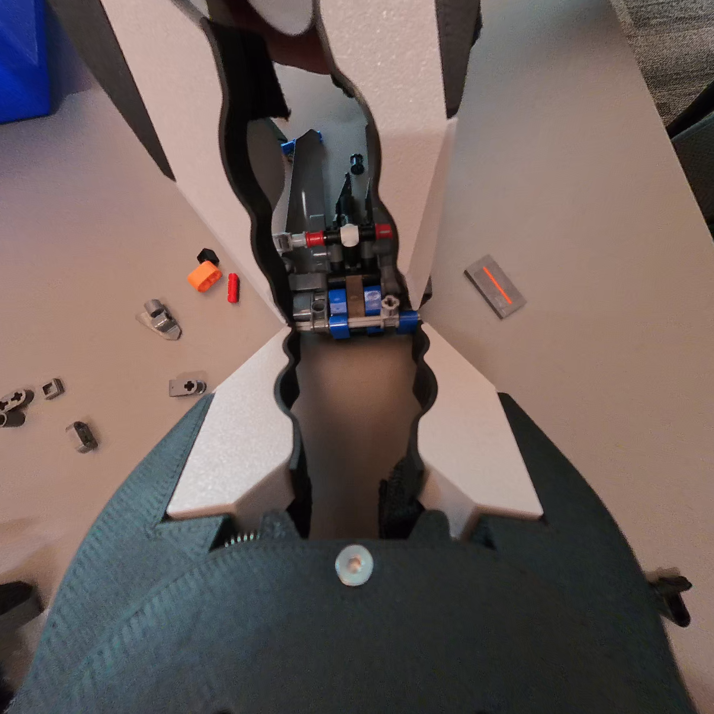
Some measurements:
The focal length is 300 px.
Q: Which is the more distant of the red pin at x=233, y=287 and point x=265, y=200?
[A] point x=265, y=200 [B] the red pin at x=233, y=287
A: B
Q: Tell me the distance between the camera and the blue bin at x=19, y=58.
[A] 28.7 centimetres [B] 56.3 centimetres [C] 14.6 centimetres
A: C
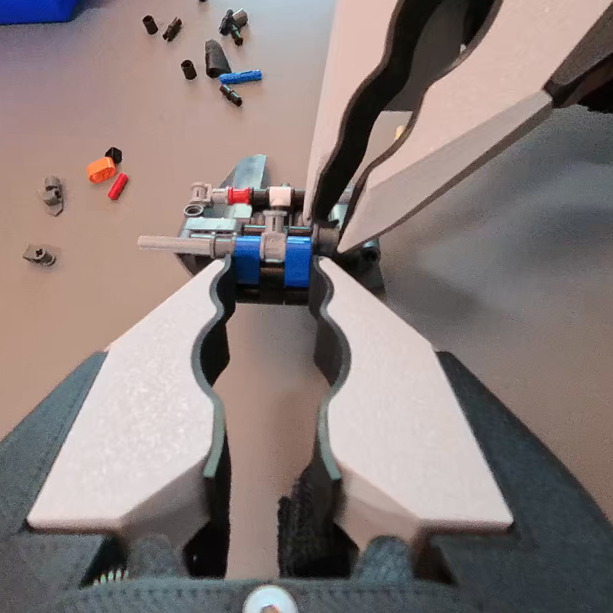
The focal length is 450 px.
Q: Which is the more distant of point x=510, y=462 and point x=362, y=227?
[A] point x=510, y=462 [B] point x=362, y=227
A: B
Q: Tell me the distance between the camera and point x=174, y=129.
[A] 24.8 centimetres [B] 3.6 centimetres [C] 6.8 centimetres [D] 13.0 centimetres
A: A
